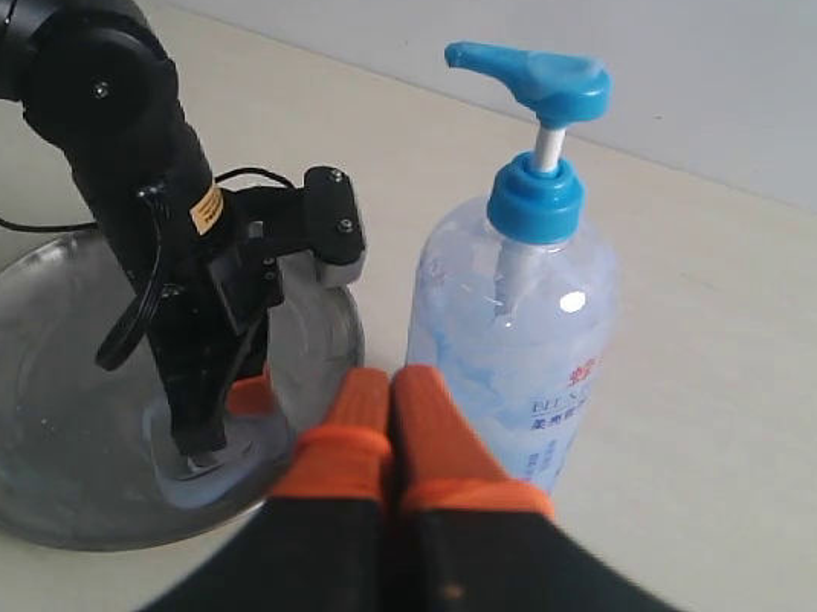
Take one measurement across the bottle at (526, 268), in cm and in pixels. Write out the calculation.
Physical size ~ 8.2 cm
Opposite edges: (421, 254), (616, 280)
Size in pixels = sqrt((616 - 421)**2 + (280 - 254)**2) = 197 px
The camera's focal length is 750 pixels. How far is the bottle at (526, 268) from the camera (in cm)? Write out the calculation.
Distance = focal length * physical size / size in pixels = 750 * 8.2 / 197 = 31.2 cm
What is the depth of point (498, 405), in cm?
31.6
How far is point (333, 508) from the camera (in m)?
0.078
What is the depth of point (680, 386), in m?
0.492
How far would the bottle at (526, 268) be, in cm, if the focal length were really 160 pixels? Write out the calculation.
Distance = focal length * physical size / size in pixels = 160 * 8.2 / 197 = 6.7 cm
